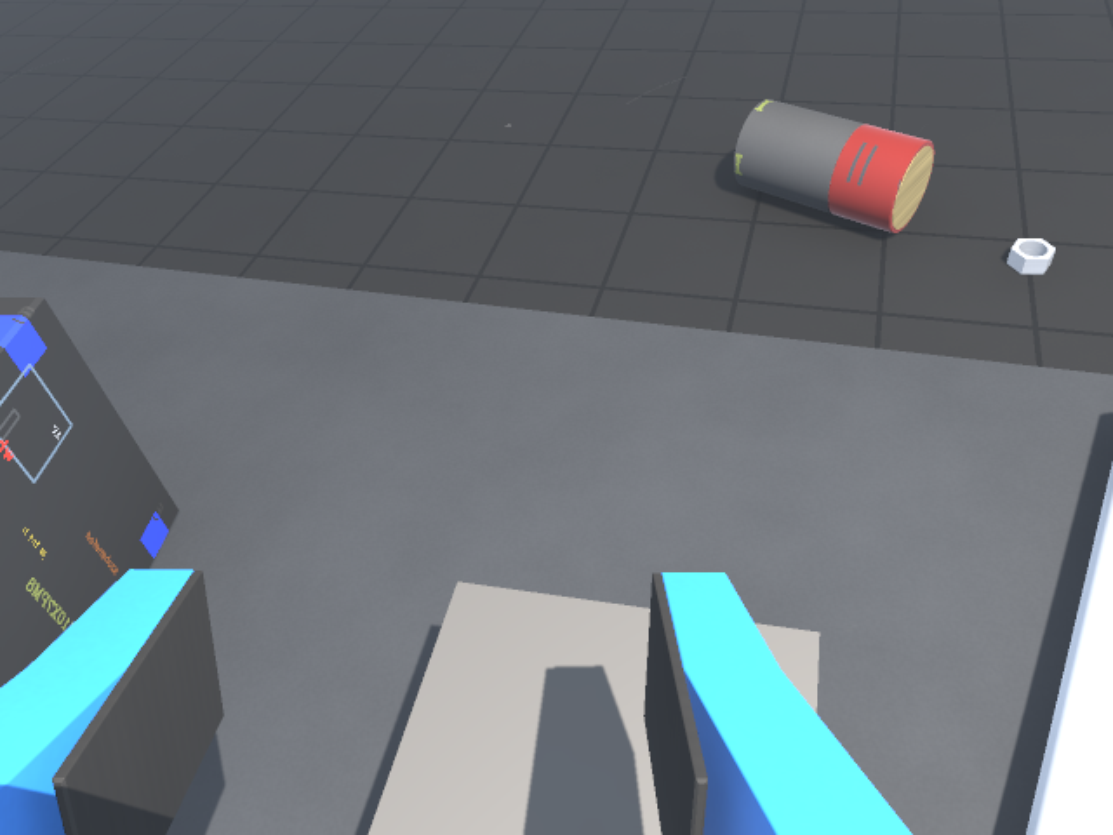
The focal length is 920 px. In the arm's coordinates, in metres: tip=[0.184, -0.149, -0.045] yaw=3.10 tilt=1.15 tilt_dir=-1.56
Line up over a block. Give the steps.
Block: pixel (539, 719)
Where the gripper would land if lowered vertically: (489, 794)
Offset right in the picture ≈ 0.008 m
Offset up in the picture ≈ 0.010 m
Picture right, in the arm's axes = (cos(yaw), sin(yaw)) = (cos(3.10), sin(3.10)) = (-0.999, 0.042)
Picture up, in the arm's axes = (-sin(yaw), cos(yaw)) = (-0.042, -0.999)
Move = offset right · picture right + offset up · picture up = 0.008 · (-0.999, 0.042) + 0.010 · (-0.042, -0.999) = (-0.008, -0.010) m
New position = tip + move = (0.184, -0.149) + (-0.008, -0.010) = (0.176, -0.159) m
Length of the move = √((-0.008)² + (-0.010)²) = 0.013 m
Lined up already (within 0.02 m)? 0.013 < 0.02, so yes
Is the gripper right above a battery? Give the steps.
Battery: pixel (833, 164)
Where the gripper would land if lowered vertically: (489, 794)
Offset right in the picture ≈ 0.087 m
Offset up in the picture ≈ 0.174 m
Picture right, in the arm's axes = (cos(yaw), sin(yaw)) = (cos(3.10), sin(3.10)) = (-0.999, 0.042)
Picture up, in the arm's axes = (-sin(yaw), cos(yaw)) = (-0.042, -0.999)
Move = offset right · picture right + offset up · picture up = 0.087 · (-0.999, 0.042) + 0.174 · (-0.042, -0.999) = (-0.094, -0.170) m
New position = tip + move = (0.184, -0.149) + (-0.094, -0.170) = (0.090, -0.319) m
Length of the move = √((-0.094)² + (-0.170)²) = 0.194 m
Lined up (within 0.02 m)? 0.194 ≥ 0.02, so no
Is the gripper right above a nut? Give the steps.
Nut: pixel (1030, 256)
Where the gripper would land if lowered vertically: (489, 794)
Offset right in the picture ≈ 0.133 m
Offset up in the picture ≈ 0.146 m
Picture right, in the arm's axes = (cos(yaw), sin(yaw)) = (cos(3.10), sin(3.10)) = (-0.999, 0.042)
Picture up, in the arm's axes = (-sin(yaw), cos(yaw)) = (-0.042, -0.999)
Move = offset right · picture right + offset up · picture up = 0.133 · (-0.999, 0.042) + 0.146 · (-0.042, -0.999) = (-0.139, -0.140) m
New position = tip + move = (0.184, -0.149) + (-0.139, -0.140) = (0.045, -0.289) m
Length of the move = √((-0.139)² + (-0.140)²) = 0.197 m
Lined up (within 0.02 m)? 0.197 ≥ 0.02, so no
